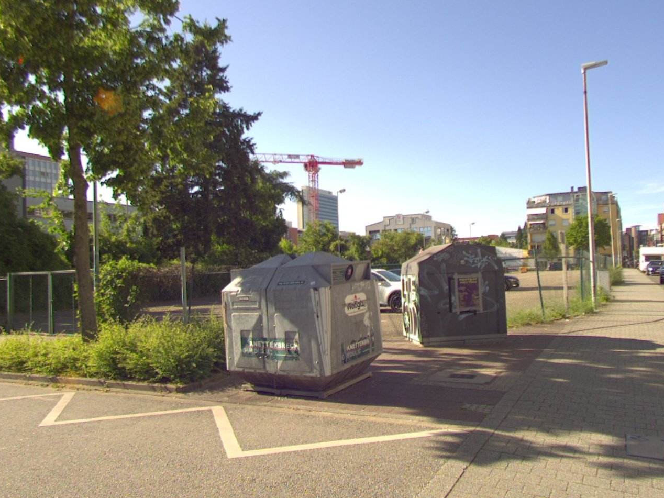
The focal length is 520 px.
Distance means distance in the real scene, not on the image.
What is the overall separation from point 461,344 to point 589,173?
8.35 m

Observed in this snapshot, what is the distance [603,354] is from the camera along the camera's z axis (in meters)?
8.06

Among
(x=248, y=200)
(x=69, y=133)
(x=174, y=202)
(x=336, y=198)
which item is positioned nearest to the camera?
(x=69, y=133)

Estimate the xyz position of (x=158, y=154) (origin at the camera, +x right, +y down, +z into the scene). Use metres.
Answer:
(-3.38, -1.80, 10.11)

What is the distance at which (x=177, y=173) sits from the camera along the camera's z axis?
10141mm

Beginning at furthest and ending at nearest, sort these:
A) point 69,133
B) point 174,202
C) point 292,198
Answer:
point 292,198, point 174,202, point 69,133

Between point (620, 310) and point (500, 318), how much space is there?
24.0 feet

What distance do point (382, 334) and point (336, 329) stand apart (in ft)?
3.71

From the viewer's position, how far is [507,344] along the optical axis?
9310 mm

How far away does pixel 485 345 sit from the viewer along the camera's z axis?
361 inches

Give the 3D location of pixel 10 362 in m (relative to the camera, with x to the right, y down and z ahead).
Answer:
(-5.33, 1.82, 8.54)

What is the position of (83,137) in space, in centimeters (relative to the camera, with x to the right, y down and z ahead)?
(-360, -156, 751)

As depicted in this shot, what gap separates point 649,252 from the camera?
59804mm

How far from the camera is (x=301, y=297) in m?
5.73

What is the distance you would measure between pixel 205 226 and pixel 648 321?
32006 millimetres

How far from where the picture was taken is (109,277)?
1295cm

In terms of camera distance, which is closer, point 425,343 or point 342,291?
point 342,291

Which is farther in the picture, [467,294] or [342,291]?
[467,294]

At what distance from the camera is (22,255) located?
85.9ft

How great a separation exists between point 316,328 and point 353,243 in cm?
5794

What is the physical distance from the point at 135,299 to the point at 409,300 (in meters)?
6.70

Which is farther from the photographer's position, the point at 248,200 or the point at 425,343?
the point at 248,200

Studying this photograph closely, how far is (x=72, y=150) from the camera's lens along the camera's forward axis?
8.82 metres
